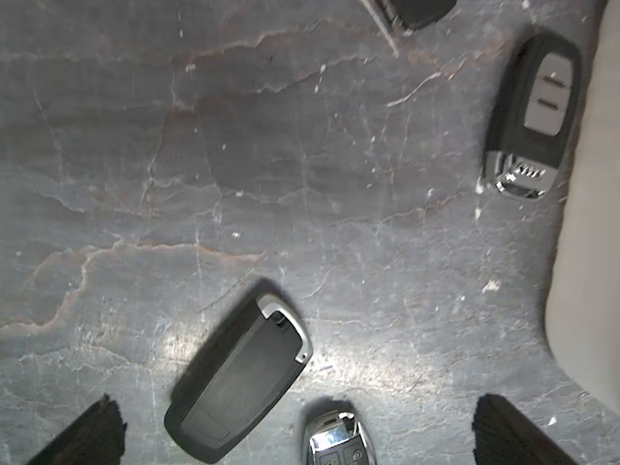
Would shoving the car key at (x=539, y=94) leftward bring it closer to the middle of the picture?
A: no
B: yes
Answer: B: yes
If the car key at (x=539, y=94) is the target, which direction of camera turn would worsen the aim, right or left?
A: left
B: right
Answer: A: left
